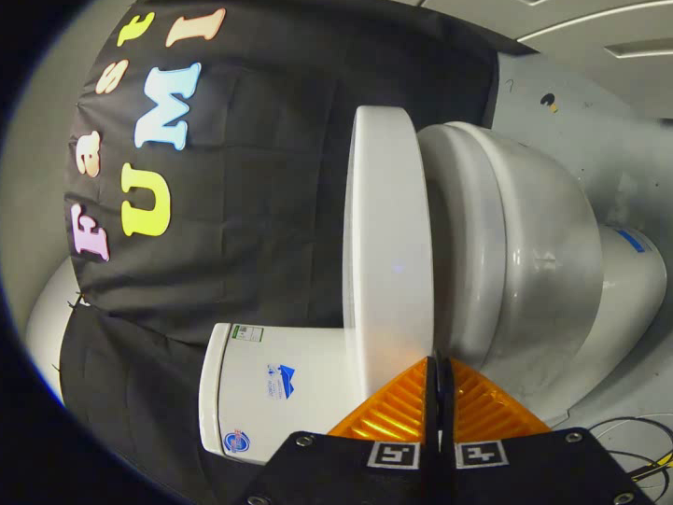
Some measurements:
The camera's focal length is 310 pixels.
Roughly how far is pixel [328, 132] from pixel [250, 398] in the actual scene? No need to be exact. 0.87 m.
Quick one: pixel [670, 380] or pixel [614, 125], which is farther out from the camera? Pixel [614, 125].
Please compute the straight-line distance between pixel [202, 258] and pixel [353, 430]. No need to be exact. 1.17 m.
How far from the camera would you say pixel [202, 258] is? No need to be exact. 1.13 m.
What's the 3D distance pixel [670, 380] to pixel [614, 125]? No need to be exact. 0.52 m.
